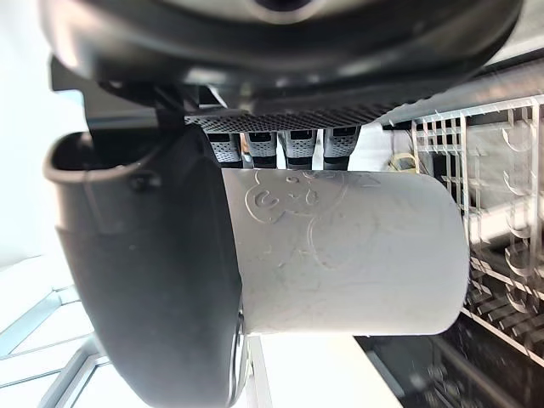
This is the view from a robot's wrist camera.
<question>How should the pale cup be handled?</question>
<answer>Grip it gently around its sides so it doesn't slip or get squeezed too hard.</answer>
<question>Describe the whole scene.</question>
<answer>A dark gripper is close to a pale, smooth-sided object with a raised cartoon-like design on it. A wire rack is on the right, and the left side of the view is very bright.</answer>
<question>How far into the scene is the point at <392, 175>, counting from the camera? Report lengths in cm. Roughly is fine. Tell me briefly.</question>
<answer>The point at <392, 175> sits 10 cm from the camera.</answer>
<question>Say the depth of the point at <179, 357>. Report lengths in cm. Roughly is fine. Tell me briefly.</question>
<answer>The camera is separated from the point at <179, 357> by 6 cm.</answer>
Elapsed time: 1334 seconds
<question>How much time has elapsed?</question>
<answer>1334 seconds</answer>
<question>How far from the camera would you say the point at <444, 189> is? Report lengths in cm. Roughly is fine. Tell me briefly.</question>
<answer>The point at <444, 189> is at a depth of 10 cm.</answer>
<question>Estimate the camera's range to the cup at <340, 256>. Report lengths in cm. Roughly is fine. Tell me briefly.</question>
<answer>The cup at <340, 256> has a depth from the camera of 9 cm.</answer>
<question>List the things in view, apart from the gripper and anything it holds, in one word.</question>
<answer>Rack</answer>
